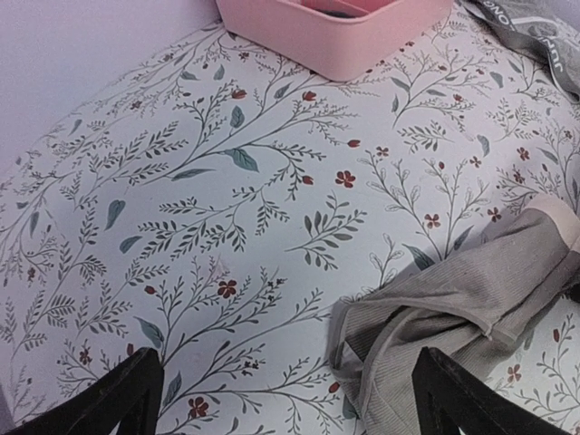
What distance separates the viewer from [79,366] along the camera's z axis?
19.3 cm

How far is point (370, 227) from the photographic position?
0.231 meters

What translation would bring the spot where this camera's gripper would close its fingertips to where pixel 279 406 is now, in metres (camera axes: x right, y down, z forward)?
(-0.005, 0.076, 0.084)

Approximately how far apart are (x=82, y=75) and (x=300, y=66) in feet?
0.936

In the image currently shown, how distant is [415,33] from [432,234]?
0.274 metres

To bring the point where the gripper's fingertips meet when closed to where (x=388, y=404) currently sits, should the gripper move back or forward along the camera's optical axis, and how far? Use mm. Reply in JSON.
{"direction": "forward", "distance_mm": 63}

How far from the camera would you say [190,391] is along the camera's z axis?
18.5cm

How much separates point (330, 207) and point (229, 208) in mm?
80

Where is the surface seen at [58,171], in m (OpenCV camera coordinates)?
(-0.265, -0.048, 0.288)

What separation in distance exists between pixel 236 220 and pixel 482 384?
20.6cm

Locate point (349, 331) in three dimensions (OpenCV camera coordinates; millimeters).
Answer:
(42, 80, 196)

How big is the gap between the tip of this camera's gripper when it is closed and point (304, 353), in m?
0.109

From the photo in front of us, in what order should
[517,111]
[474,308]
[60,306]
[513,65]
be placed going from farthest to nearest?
[513,65] > [517,111] > [60,306] > [474,308]

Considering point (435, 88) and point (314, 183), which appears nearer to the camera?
point (314, 183)

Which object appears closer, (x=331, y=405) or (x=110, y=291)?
(x=331, y=405)

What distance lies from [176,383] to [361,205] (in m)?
0.194

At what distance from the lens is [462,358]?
175 mm

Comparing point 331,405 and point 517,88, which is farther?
point 517,88

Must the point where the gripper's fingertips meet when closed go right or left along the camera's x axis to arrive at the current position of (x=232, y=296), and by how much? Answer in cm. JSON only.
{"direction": "left", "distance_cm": 4.0}

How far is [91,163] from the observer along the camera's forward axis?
0.941ft

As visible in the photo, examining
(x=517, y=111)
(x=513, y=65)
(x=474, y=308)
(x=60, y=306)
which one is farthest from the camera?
(x=513, y=65)

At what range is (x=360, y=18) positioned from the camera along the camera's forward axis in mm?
225

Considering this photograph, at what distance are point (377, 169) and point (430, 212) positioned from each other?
5.8 centimetres

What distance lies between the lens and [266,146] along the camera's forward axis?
0.273 metres

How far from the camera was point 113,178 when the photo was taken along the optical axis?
0.897 ft

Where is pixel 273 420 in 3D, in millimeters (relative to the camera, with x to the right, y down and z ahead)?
(-9, 138, 173)

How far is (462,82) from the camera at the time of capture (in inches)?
11.77
